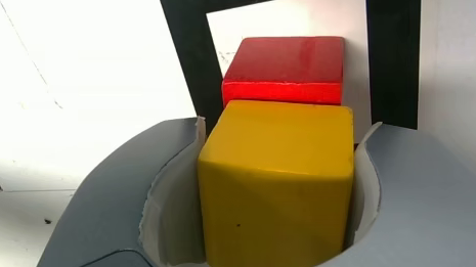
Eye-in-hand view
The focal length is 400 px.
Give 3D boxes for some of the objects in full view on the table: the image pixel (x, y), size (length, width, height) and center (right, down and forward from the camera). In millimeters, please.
1. red cube: [298, 70], [39, 8, 42], [18, -26, 151] mm

